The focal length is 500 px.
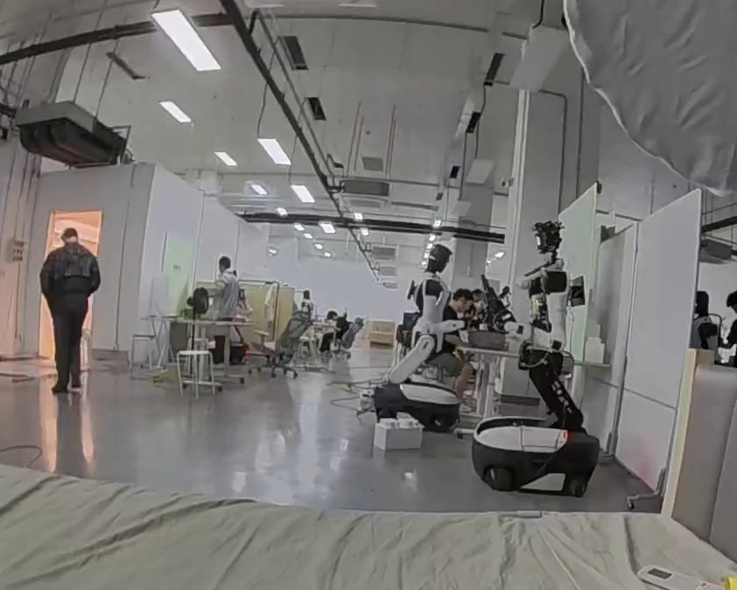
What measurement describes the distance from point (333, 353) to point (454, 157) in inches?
141.65

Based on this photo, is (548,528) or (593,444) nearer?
(548,528)

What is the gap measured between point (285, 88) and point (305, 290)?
2.999 meters

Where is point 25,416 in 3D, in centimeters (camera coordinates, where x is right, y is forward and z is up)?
(-299.7, 360.3, -85.5)

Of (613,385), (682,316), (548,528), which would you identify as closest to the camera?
(548,528)

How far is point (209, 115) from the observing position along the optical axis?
7.449m

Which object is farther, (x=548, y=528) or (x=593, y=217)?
(x=593, y=217)

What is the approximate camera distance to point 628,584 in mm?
589

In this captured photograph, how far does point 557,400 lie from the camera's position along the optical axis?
101.96 inches

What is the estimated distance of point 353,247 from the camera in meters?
7.334

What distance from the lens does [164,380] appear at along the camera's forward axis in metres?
5.626

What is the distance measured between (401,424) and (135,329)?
4.783 meters

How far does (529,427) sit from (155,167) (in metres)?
6.430

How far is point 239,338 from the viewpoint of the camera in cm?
646.4

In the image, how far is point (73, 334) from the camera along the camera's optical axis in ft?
15.269

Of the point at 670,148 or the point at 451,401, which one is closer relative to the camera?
the point at 670,148

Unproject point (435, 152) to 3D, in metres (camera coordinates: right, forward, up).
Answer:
(1.011, 7.812, 2.305)

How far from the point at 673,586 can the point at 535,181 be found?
580.2 centimetres

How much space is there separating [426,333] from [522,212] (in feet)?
8.424

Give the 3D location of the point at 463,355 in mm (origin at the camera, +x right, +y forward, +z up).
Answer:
(882, 4547, -557)

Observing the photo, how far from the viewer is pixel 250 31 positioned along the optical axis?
15.056 feet

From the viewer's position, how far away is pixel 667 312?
8.275 ft

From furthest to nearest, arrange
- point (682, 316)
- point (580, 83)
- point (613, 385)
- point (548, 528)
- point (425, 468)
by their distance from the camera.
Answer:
point (580, 83)
point (613, 385)
point (425, 468)
point (682, 316)
point (548, 528)
